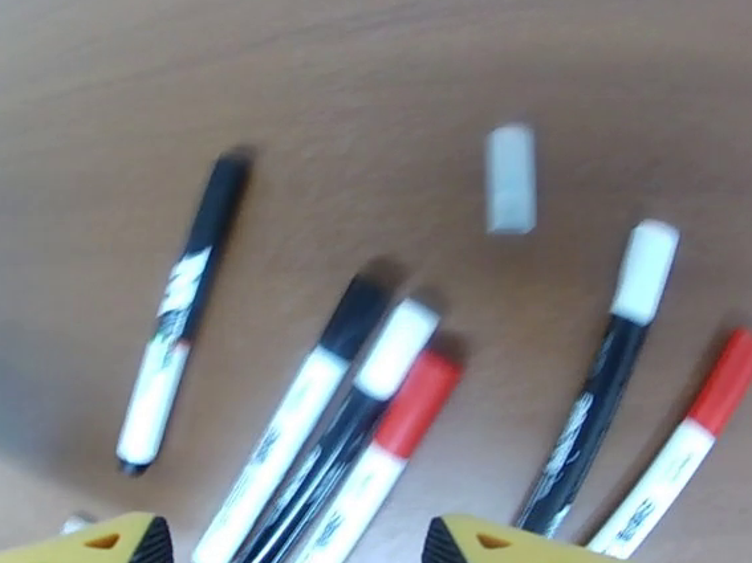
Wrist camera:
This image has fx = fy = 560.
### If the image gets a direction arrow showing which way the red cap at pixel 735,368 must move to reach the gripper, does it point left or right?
left

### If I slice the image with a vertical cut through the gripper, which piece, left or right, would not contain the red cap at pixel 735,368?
left

